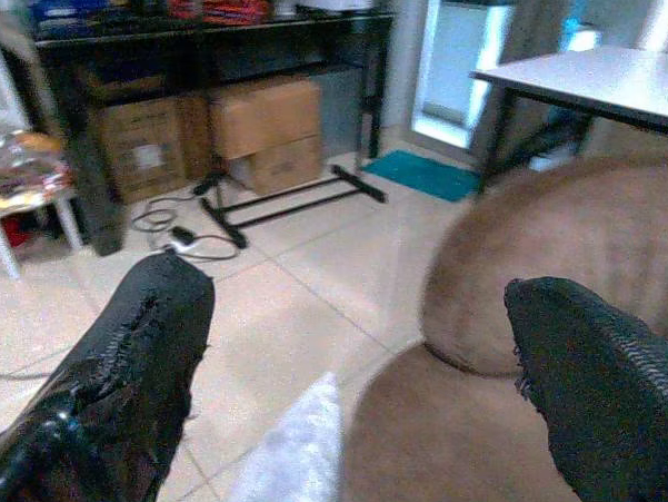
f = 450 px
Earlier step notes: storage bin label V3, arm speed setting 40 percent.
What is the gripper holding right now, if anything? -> The gripper doesn't appear to be holding anything.
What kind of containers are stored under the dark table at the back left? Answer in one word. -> Boxes
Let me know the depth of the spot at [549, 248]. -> 612 millimetres
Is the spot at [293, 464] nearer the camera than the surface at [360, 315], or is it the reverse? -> the spot at [293, 464]
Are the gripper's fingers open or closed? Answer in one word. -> Open
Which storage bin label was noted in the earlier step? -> The storage bin label noted was V3.
